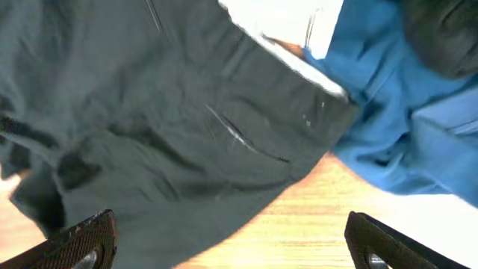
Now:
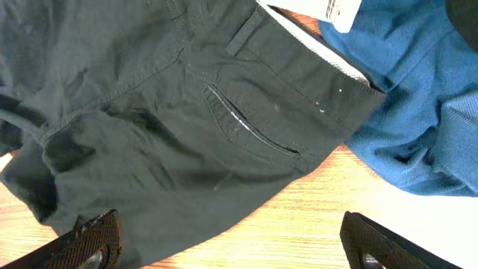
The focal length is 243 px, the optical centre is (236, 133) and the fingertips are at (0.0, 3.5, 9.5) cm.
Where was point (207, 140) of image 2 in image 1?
[206, 154]
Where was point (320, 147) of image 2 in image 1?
[308, 156]
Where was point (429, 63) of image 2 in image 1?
[397, 79]
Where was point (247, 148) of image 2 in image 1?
[244, 159]
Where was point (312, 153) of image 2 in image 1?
[302, 161]
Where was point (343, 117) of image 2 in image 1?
[327, 128]
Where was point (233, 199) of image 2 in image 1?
[233, 207]
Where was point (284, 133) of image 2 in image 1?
[276, 144]
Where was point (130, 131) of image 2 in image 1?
[135, 148]
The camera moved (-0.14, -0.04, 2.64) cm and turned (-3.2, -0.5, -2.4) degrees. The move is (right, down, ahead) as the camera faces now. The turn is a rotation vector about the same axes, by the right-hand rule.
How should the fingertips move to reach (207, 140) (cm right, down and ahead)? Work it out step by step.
Same point in image 1: (206, 154)
Lens distortion: small
Without the rotation = (206, 154) rotated by (3.2, 0.5, 2.4) degrees = (208, 139)
Disparity in x = 208 − 207 = 1 px, too small to triangulate
Depth by eye ≈ 28.8 cm
Right of the camera = (x − centre x) × depth / focal length = (207 − 236) × 28.8 / 243 = -3.4 cm
Down from the camera = (y − centre y) × depth / focal length = (140 − 133) × 28.8 / 243 = 0.8 cm
Offset = (right, down, depth) − fingertips = (-3.4, 0.8, 28.8) − (0.0, 3.5, 9.5) = (-3.4, -2.7, 19.3) cm
Would closing now pinch that exact spot? no
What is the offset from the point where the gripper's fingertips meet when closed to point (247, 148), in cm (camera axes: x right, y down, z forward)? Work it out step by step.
Same point in image 1: (244, 159)
Lens distortion: small
Without the rotation = (244, 159) rotated by (3.2, 0.5, 2.4) degrees = (245, 146)
Disparity in x = 245 − 247 = -2 px, too small to triangulate
Depth by eye ≈ 26.3 cm
Right of the camera = (x − centre x) × depth / focal length = (247 − 236) × 26.3 / 243 = 1.2 cm
Down from the camera = (y − centre y) × depth / focal length = (148 − 133) × 26.3 / 243 = 1.6 cm
Offset = (right, down, depth) − fingertips = (1.2, 1.6, 26.3) − (0.0, 3.5, 9.5) = (1.2, -1.9, 16.8) cm
Would closing now pinch that exact spot? no
